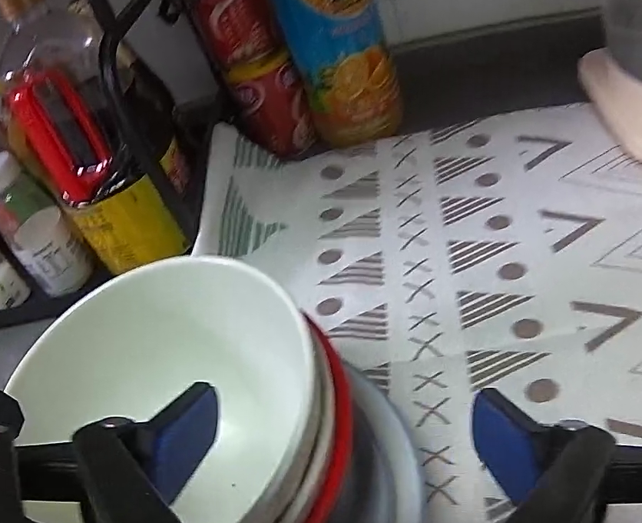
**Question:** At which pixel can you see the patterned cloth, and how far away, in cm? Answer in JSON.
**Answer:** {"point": [596, 243], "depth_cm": 34.0}

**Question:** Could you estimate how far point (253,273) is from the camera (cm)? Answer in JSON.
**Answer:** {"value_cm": 21.5}

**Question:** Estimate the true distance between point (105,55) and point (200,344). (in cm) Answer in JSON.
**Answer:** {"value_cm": 18.6}

